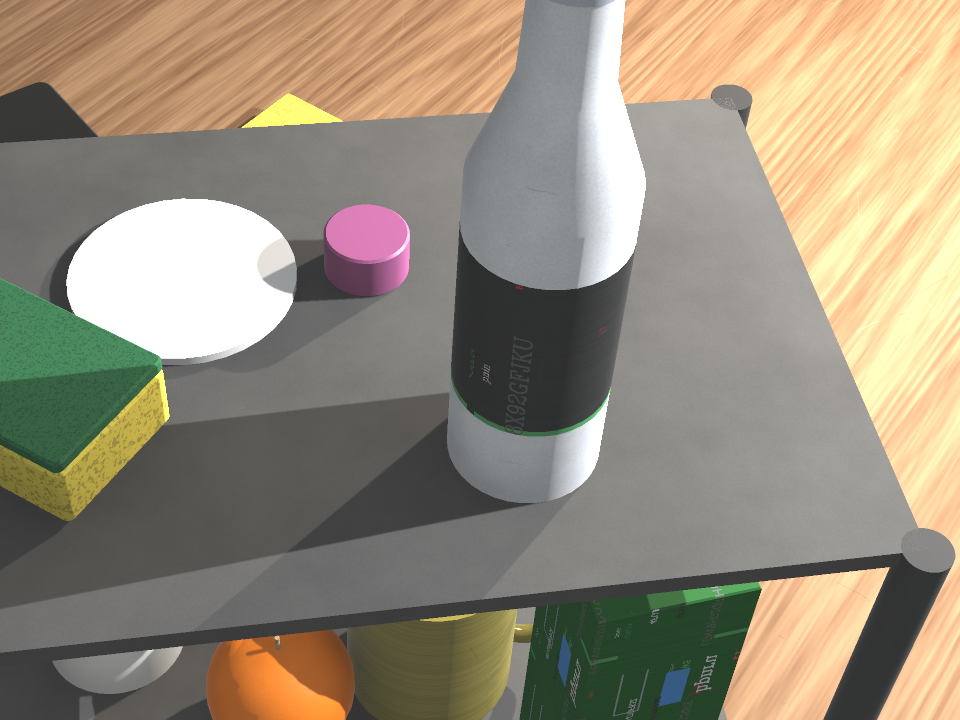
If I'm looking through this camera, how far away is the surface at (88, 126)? 117.4 cm
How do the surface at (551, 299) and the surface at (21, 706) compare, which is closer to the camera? the surface at (551, 299)
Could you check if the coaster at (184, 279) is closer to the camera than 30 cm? no
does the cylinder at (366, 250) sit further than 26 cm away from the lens yes
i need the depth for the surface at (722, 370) 64.0 cm
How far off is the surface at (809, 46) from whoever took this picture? 130.7 cm
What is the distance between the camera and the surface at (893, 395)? 104.5 cm
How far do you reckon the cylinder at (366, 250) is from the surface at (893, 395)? 52.0 cm
